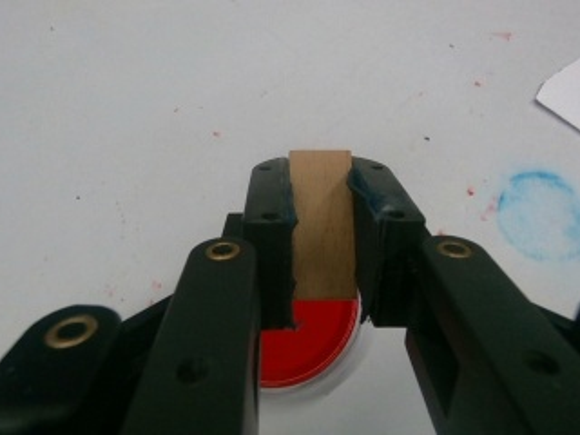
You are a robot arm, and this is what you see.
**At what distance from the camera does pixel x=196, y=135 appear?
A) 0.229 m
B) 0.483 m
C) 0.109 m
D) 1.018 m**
A

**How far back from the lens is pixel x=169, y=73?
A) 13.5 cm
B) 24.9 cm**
B

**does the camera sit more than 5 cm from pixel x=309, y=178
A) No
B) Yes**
B

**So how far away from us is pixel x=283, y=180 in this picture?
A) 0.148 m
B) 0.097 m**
B

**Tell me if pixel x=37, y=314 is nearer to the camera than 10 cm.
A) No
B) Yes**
A

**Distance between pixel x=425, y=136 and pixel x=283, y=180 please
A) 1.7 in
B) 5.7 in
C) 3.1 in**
B

